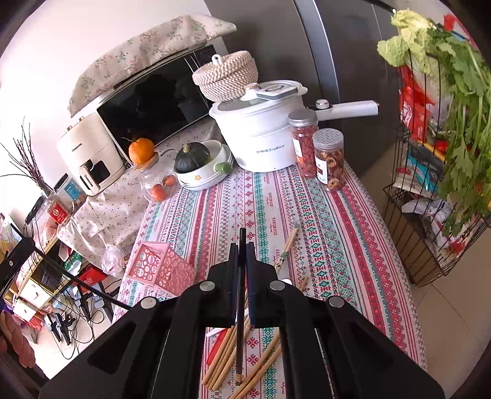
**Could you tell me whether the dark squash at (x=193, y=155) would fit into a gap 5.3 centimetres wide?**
no

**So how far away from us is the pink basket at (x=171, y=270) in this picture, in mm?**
279

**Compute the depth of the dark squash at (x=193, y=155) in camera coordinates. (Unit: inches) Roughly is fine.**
18

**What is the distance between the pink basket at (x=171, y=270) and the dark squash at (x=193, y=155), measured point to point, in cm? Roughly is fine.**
30

